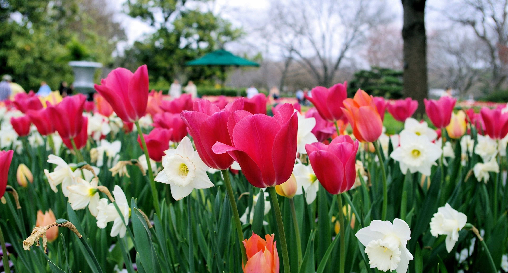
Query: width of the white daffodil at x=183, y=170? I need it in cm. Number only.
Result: 8.0
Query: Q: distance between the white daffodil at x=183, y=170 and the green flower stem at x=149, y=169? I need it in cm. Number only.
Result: 10.4
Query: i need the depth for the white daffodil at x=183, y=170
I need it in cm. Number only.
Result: 71.2
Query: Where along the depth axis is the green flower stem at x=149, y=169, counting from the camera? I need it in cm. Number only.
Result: 79.2
